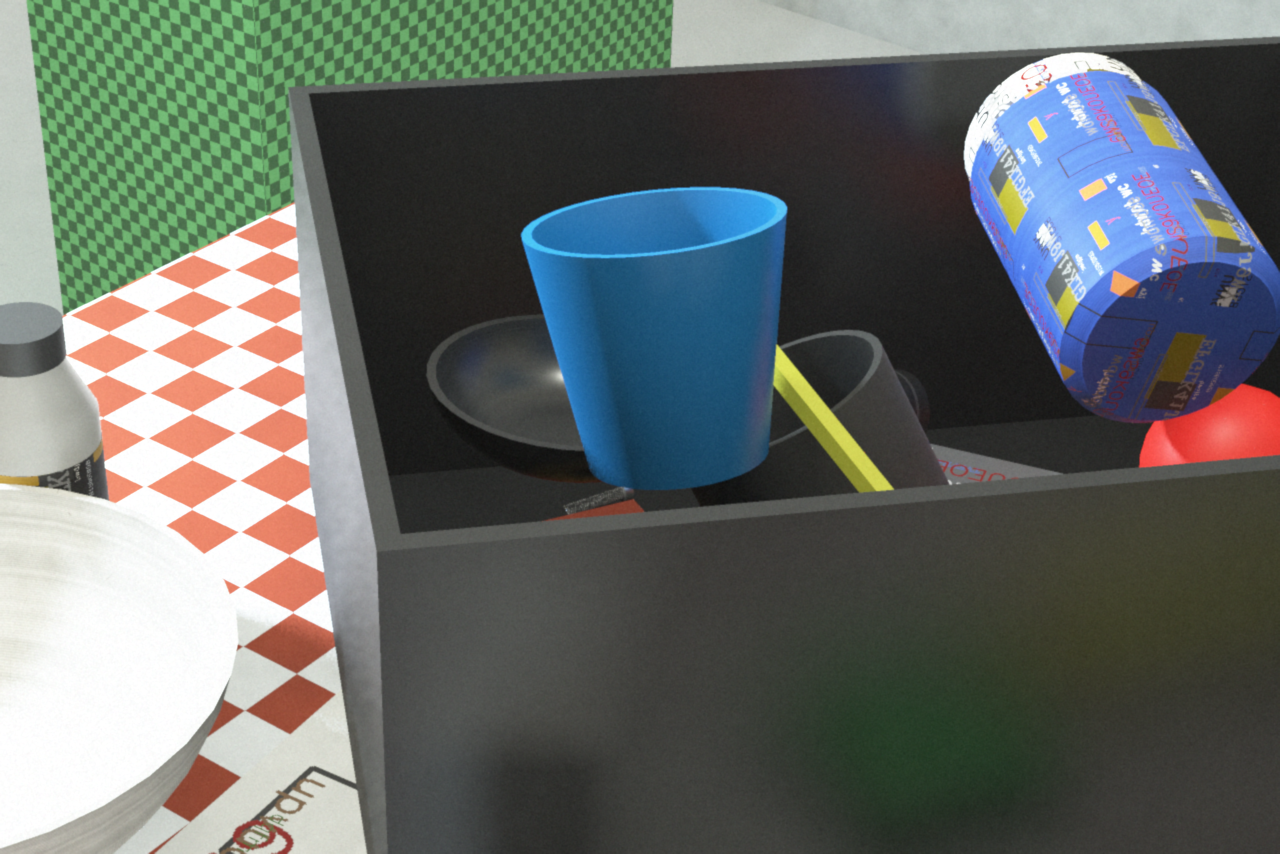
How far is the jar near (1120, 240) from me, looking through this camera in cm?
around 73.3 cm

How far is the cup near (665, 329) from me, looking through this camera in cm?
around 63.2 cm

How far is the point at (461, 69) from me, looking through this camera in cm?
around 251.1 cm

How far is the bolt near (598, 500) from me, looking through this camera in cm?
around 87.4 cm

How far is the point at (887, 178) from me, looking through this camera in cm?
around 86.9 cm

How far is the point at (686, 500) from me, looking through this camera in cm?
around 88.5 cm

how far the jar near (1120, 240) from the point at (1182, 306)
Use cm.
around 3.1 cm

